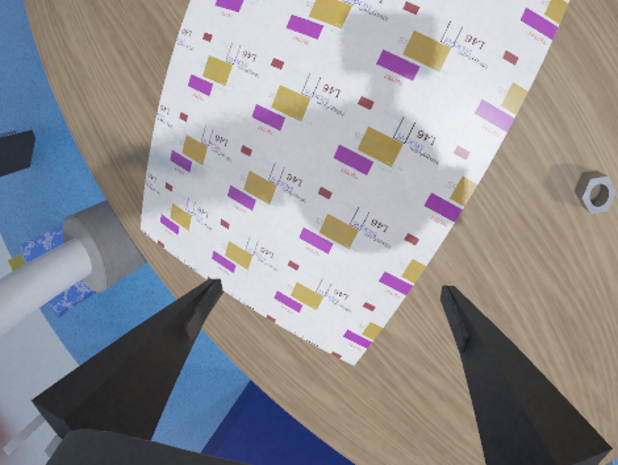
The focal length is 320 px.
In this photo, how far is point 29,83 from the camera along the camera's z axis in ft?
5.265

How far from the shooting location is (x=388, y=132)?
157 mm

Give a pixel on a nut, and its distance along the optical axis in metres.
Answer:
(604, 194), 0.119 metres

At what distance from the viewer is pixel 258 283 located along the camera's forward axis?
0.757 feet

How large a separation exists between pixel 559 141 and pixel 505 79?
0.141 feet

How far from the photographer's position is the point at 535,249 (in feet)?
0.492

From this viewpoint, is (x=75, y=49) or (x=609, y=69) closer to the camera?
(x=609, y=69)

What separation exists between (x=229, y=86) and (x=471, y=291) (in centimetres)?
19.2

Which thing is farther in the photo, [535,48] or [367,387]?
[367,387]

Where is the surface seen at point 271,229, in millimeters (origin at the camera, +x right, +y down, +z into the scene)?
(-24, -2, 208)

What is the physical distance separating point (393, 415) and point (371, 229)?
17.3cm

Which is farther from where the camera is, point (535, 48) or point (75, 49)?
point (75, 49)

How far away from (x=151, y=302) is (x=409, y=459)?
5.883 ft

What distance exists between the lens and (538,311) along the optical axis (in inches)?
6.39

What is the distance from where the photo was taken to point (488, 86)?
0.423 feet

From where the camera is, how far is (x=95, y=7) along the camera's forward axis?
0.650ft

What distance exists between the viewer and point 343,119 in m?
0.163

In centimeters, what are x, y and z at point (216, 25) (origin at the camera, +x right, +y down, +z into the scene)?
(-6.2, -12.5, 16.7)
